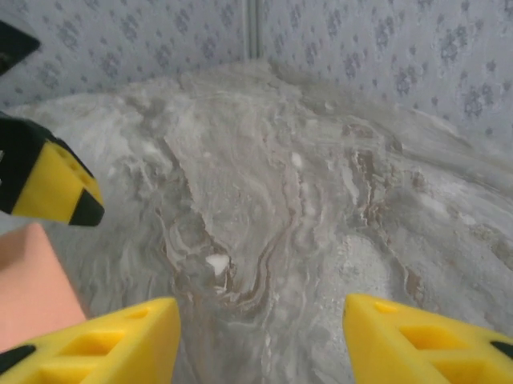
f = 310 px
> How far does the TCP still need to travel forward to reach the level of the paper box at (32, 284)?
around 2.4 cm
> What lateral correction lines the TCP up with the paper box at (32, 284)?
8.8 cm to the left
